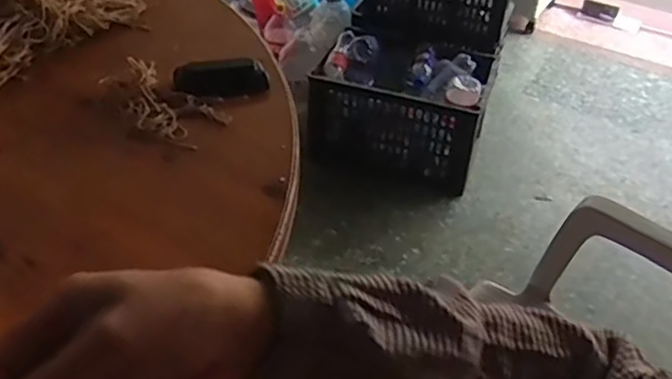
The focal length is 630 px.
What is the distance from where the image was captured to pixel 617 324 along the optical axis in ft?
4.913

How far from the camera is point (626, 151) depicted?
198.9 cm

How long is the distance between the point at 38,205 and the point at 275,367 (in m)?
0.378

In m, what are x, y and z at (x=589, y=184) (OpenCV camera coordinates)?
(0.759, -0.015, 1.862)

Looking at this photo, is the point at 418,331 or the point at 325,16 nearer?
the point at 418,331

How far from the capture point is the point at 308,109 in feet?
5.958

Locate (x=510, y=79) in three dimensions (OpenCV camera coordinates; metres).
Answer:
(0.642, -0.402, 2.284)

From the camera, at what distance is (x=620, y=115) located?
7.005ft

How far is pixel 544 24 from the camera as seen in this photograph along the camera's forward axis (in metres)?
2.623

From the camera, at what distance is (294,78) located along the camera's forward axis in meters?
1.873

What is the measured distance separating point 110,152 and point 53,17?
0.258 metres

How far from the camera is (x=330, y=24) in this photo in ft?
6.576

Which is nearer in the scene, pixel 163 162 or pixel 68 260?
pixel 68 260

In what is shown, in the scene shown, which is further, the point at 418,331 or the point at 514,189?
the point at 514,189

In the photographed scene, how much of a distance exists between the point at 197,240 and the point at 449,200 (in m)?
1.347

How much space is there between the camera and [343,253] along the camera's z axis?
1.596 meters

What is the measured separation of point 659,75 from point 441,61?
3.710 ft

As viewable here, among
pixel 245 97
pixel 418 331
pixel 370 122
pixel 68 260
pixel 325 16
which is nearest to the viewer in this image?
pixel 418 331

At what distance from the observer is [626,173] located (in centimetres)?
189.1

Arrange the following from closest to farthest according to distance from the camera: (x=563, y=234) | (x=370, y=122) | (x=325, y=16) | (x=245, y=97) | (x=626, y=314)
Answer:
(x=245, y=97)
(x=563, y=234)
(x=626, y=314)
(x=370, y=122)
(x=325, y=16)

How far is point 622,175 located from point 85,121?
5.450ft

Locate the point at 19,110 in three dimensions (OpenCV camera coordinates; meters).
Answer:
(-0.341, -0.086, 0.699)

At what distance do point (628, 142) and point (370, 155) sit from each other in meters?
0.867
